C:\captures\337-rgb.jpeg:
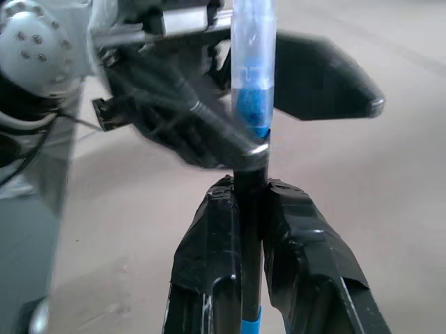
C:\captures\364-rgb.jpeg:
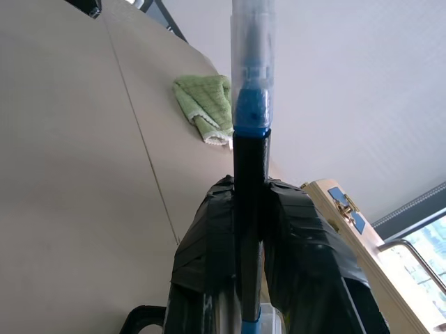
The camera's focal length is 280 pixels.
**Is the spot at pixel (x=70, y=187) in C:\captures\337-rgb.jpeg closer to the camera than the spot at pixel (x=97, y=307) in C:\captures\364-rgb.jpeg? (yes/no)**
No

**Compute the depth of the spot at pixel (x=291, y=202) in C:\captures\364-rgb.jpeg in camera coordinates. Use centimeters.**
7.5 cm

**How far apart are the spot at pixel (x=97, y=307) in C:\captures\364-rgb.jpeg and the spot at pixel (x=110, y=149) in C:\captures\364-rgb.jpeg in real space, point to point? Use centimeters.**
15.5 cm

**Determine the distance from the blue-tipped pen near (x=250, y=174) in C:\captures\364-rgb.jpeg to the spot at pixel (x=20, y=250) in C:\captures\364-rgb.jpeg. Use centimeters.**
16.7 cm

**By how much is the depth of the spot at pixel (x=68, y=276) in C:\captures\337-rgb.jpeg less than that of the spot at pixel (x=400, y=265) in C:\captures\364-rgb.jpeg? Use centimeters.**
7.0 cm

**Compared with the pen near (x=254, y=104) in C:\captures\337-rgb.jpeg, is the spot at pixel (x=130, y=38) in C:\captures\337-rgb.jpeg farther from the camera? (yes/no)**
Yes

